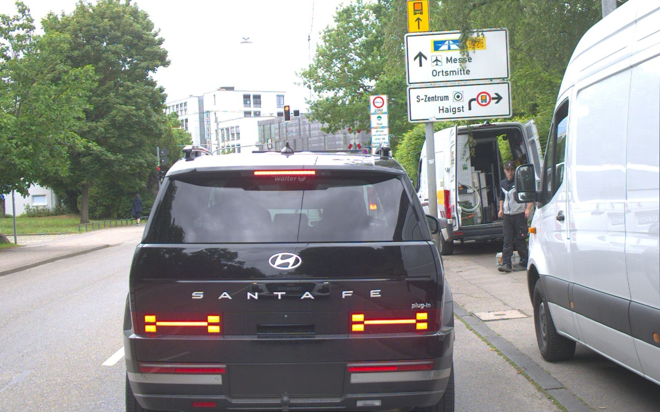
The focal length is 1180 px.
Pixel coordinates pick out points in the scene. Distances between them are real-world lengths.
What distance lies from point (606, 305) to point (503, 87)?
15663mm

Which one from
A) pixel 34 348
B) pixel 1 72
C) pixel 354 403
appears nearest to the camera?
pixel 354 403

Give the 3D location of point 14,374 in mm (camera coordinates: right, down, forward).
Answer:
(-2631, 1436, 9879)

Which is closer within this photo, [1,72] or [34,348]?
[34,348]

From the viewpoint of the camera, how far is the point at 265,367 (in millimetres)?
6026

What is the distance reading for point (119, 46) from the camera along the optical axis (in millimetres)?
58374

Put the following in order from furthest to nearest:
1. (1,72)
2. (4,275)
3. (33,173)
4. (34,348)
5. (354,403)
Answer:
(33,173), (1,72), (4,275), (34,348), (354,403)

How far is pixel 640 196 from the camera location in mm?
6694

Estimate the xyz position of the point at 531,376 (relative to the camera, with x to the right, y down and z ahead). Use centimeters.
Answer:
(161, 137, 934)

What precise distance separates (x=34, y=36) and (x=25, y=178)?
13.9ft

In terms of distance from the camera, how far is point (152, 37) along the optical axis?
2352 inches

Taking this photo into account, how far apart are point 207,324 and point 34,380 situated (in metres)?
3.78

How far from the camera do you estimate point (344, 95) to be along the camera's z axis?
63.3 metres

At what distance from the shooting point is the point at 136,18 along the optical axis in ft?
192

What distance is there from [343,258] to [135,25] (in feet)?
178

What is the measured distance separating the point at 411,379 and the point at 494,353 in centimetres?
497

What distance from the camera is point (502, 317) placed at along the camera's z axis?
43.5ft

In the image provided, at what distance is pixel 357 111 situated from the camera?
202 ft

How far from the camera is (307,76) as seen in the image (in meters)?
62.6

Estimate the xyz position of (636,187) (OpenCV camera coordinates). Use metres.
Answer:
(1.77, -0.08, 6.76)

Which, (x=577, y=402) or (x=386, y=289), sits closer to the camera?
(x=386, y=289)

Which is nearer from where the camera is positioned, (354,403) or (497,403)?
(354,403)

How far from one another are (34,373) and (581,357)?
4.47 m
